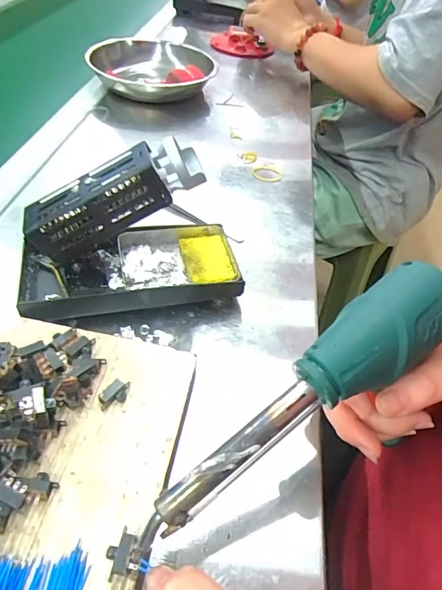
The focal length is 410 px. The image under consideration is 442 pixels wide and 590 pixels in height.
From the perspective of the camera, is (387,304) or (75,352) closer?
(387,304)

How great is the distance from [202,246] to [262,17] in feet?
1.786

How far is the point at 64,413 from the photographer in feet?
0.791

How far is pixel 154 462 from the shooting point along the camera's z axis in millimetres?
226

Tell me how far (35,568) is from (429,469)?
0.738ft

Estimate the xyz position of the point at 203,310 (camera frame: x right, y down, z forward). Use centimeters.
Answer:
(-1.4, 1.3, 32.7)

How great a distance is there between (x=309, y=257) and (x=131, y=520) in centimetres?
26.3

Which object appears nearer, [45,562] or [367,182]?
[45,562]

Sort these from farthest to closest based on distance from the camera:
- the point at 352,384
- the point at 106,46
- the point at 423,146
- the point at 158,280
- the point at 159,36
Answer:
the point at 159,36
the point at 423,146
the point at 106,46
the point at 158,280
the point at 352,384

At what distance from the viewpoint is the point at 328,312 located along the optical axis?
3.053 feet

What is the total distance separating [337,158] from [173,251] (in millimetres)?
551

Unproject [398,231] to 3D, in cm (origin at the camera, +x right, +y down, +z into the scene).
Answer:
(33.9, -12.1, 78.0)

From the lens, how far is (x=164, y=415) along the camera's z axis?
0.807 ft

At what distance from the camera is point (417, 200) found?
753 mm

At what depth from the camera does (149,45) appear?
2.063 feet

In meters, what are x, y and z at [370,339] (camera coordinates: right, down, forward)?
(0.070, 0.021, 0.190)

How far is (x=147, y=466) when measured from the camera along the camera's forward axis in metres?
0.225

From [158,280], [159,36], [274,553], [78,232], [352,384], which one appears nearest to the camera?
[352,384]

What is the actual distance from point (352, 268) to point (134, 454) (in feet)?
2.511

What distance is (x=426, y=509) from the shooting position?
242 millimetres

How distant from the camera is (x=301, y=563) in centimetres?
21.3

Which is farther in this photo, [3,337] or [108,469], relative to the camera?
[3,337]

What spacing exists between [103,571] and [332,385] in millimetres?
137
